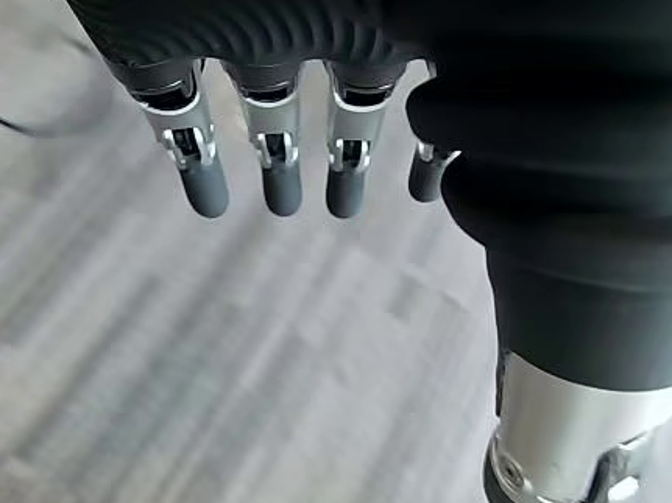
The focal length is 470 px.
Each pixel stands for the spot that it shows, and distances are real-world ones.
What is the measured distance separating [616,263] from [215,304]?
61.6 centimetres

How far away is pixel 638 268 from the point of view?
0.214 ft

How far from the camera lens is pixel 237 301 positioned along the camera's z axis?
0.649 meters

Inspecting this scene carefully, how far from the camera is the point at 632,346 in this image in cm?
8.0

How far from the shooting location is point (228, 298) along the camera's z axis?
650mm

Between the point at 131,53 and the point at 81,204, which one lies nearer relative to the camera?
the point at 131,53

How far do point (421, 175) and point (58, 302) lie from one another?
2.007 feet

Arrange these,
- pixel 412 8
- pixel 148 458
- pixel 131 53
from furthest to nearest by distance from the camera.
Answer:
pixel 148 458
pixel 131 53
pixel 412 8

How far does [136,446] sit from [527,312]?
585 mm

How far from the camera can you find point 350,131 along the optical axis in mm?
160

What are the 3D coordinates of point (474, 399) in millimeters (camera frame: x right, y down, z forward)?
(186, 199, 621)

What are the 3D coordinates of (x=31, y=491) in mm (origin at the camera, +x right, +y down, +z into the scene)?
(-354, 279, 516)

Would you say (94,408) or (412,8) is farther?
(94,408)

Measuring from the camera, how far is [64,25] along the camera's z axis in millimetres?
837

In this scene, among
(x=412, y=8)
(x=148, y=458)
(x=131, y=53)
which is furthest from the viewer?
(x=148, y=458)

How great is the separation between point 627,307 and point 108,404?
0.622m

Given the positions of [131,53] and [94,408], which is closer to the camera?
[131,53]

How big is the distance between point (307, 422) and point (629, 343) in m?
0.555

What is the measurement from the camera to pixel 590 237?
6.6cm

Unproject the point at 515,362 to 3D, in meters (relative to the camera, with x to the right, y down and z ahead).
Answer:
(0.045, 0.028, 0.117)

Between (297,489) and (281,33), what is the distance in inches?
22.74

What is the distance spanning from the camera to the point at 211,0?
0.256 feet

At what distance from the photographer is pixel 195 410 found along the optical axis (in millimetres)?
578
